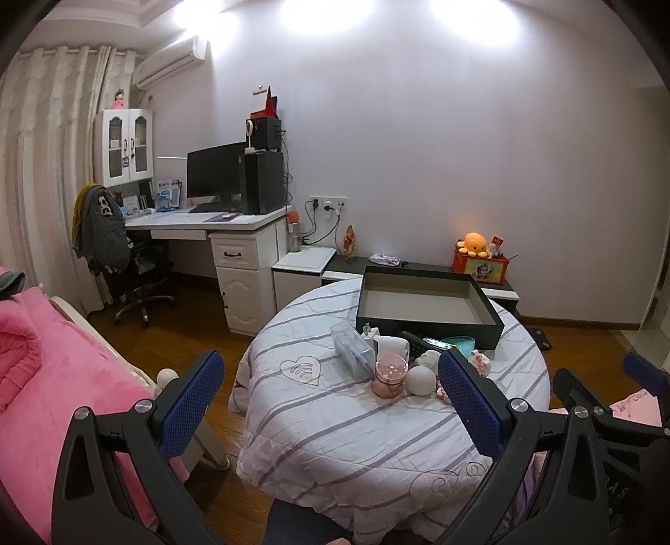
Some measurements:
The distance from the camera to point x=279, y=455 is 11.0 in.
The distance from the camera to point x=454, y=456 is 8.9 in.
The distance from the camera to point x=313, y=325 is 19.3 in.
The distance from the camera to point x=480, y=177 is 52.6 in.
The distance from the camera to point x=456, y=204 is 57.1 in.
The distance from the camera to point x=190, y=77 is 57.6 in.
